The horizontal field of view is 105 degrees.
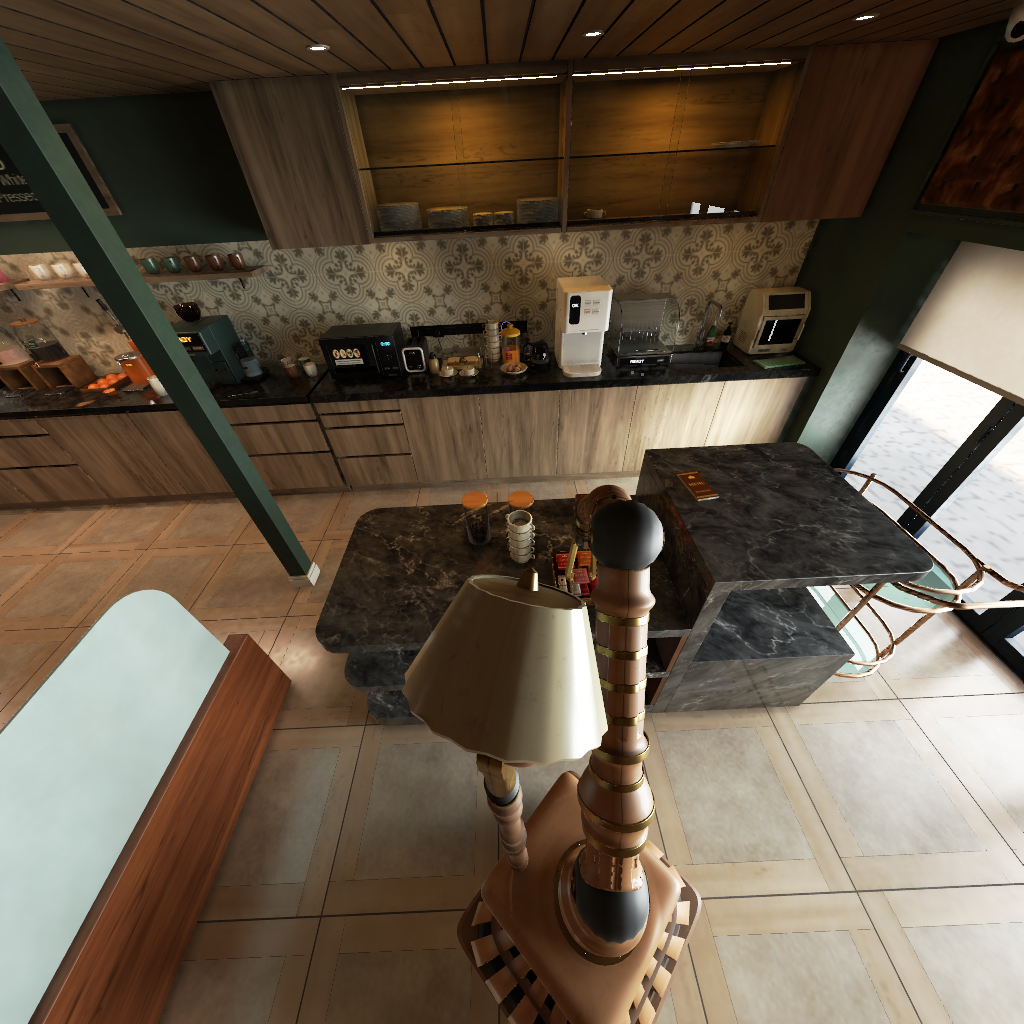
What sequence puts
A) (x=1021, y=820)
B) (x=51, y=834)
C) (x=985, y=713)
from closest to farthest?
(x=51, y=834) → (x=1021, y=820) → (x=985, y=713)

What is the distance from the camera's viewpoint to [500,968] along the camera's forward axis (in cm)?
103.3

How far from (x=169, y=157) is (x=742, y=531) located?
3.591 m

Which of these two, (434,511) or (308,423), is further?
(308,423)

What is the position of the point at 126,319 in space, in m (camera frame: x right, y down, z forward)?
(-1.449, -0.724, 1.462)

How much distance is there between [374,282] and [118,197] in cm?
149.8

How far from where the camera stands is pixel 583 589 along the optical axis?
146.0 centimetres

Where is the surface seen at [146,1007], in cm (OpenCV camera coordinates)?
(-114.0, 154.5, 121.3)

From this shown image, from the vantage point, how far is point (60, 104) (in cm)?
208.6

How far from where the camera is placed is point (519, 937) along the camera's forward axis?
87.7cm

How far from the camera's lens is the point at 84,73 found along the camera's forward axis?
1.622 metres

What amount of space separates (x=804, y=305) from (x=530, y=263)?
73.31 inches

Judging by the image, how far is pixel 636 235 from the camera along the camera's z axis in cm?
255.0

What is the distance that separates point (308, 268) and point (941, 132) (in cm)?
348.6

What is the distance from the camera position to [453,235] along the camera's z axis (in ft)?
7.409

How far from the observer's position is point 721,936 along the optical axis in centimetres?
133.4

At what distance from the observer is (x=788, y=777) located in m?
1.661

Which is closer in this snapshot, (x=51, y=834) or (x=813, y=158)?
(x=51, y=834)

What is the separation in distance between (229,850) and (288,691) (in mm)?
631

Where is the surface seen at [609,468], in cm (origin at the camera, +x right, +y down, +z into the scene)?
(78.1, -34.8, 311.6)

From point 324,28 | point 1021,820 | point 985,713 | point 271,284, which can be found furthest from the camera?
point 271,284

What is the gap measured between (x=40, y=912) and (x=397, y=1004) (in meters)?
1.042

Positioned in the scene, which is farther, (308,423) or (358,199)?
(308,423)
